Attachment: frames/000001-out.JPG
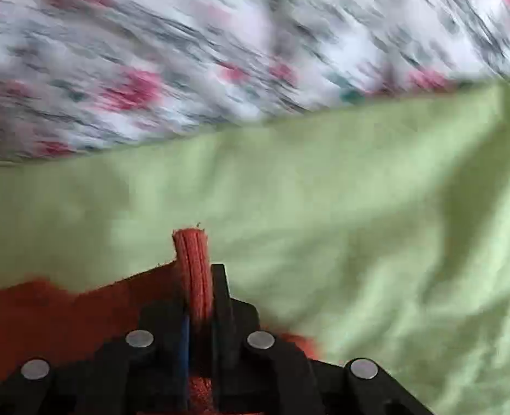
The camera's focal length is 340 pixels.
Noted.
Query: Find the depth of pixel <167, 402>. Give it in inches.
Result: 2.6 inches
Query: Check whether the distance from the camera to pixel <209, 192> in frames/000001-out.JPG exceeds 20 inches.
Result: nope
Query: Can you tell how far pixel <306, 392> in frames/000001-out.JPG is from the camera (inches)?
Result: 2.5 inches
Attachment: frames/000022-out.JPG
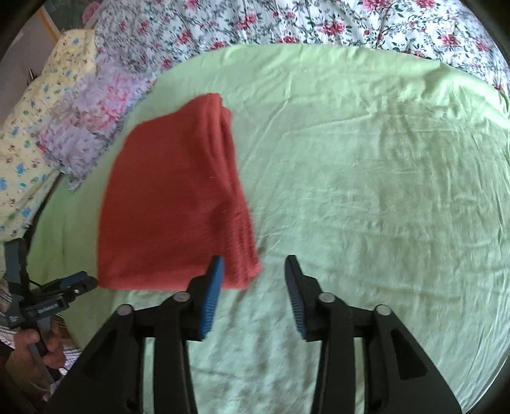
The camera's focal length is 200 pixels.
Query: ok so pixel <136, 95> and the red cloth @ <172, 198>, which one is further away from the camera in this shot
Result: pixel <136, 95>
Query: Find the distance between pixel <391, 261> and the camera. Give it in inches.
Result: 5.7 inches
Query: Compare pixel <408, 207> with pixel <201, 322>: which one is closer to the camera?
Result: pixel <201, 322>
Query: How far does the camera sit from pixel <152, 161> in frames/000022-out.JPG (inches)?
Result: 9.7 inches
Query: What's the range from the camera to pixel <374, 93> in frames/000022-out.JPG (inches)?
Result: 8.9 inches
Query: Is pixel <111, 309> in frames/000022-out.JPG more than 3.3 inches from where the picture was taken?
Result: yep
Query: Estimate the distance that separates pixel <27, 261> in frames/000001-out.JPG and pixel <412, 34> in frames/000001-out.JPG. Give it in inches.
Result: 11.3 inches
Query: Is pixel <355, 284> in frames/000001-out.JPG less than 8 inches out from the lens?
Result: yep
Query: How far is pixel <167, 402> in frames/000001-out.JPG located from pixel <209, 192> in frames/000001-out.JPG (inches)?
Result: 5.6 inches
